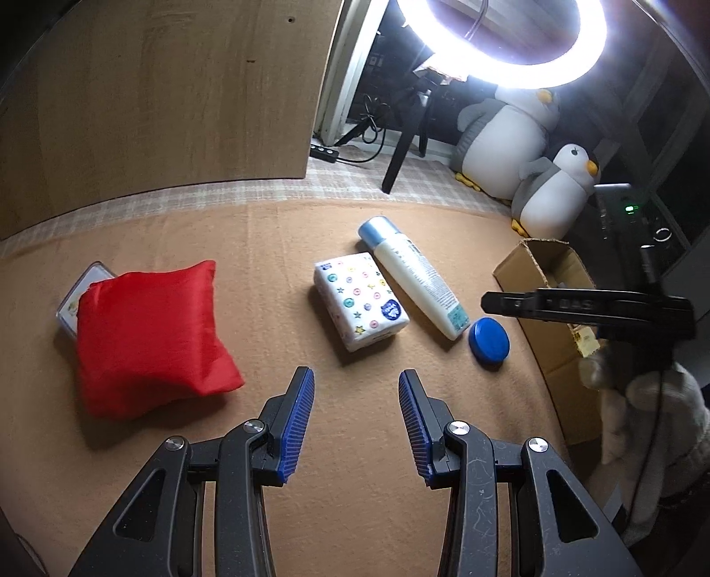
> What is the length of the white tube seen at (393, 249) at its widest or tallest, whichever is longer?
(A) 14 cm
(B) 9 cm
A
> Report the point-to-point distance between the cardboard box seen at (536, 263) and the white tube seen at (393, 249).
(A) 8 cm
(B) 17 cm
B
